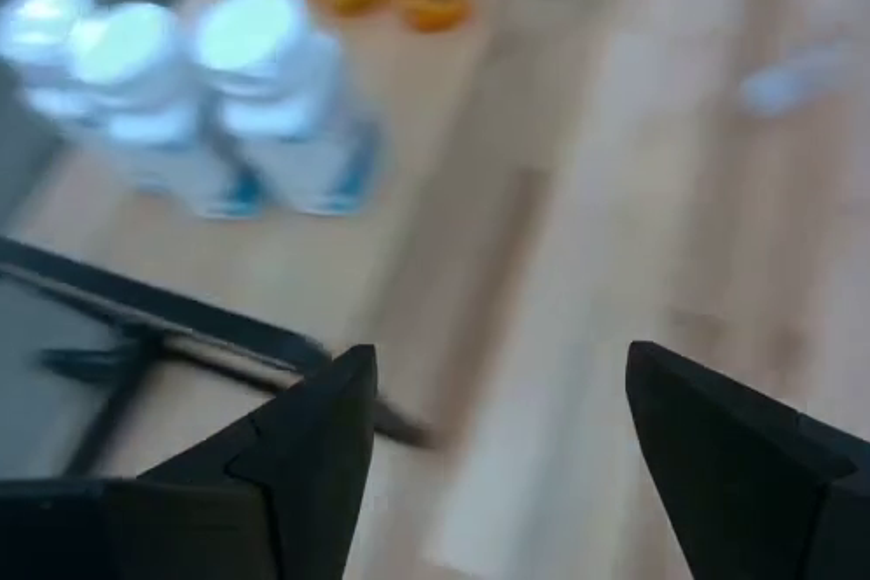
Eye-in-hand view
how much do i slide the jaws over and up or down so they're lined up on the white cap at x=252, y=46
Answer:
Shift 0.074 m left and 0.062 m up.
How far ahead along the tool axis is the small white bottle at x=37, y=21 from the TCP?
Answer:
Roughly 0.129 m ahead of the tips.
left or right for the small white bottle at x=37, y=21
Answer:
My answer: left.
Advance the TCP 0.05 m along its approach direction: would it remain short of the white cap at x=252, y=46? Yes or no?
Answer:
yes
Report the small white bottle at x=37, y=21's offset above or below the gripper's aim line in the gripper's frame.
Answer:
Approximately 0.072 m up.
